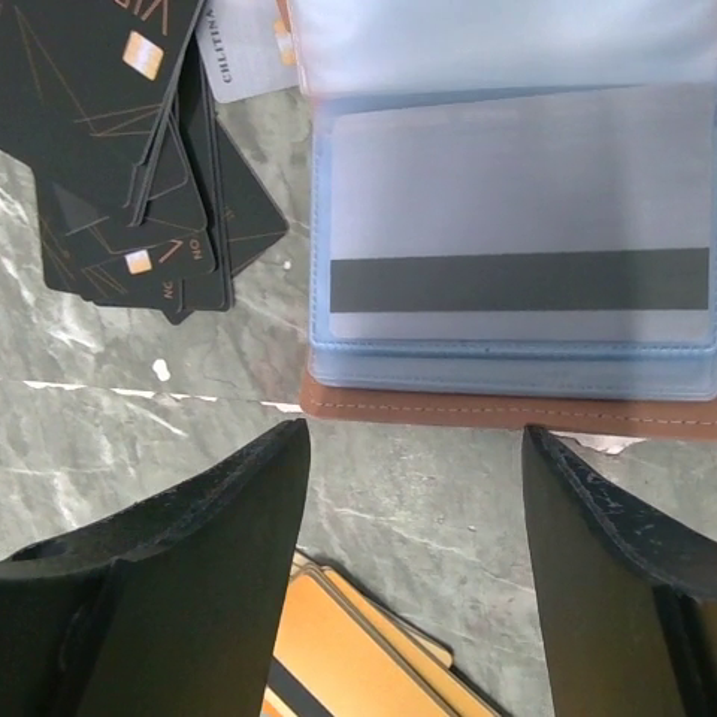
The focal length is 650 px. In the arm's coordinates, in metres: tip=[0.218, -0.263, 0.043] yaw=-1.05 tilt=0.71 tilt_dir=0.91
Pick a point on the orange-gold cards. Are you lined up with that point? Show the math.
Orange-gold cards: at (354, 657)
Spot straight below the gripper: (422, 430)
Error right in the picture ≈ -0.031 m
Error up in the picture ≈ -0.090 m
Picture right, in the arm's axes = (cos(yaw), sin(yaw)) = (cos(-1.05), sin(-1.05)) = (0.498, -0.867)
Picture up, in the arm's axes = (-sin(yaw), cos(yaw)) = (0.867, 0.498)
Move = error right · picture right + error up · picture up = -0.031 · (0.498, -0.867) + (-0.090) · (0.867, 0.498) = (-0.093, -0.018) m
Goal = tip + move = (0.218, -0.263) + (-0.093, -0.018) = (0.125, -0.281) m
Length of the move = √((-0.093)² + (-0.018)²) = 0.095 m
Lined up (within 0.02 m)? 0.095 ≥ 0.02, so no
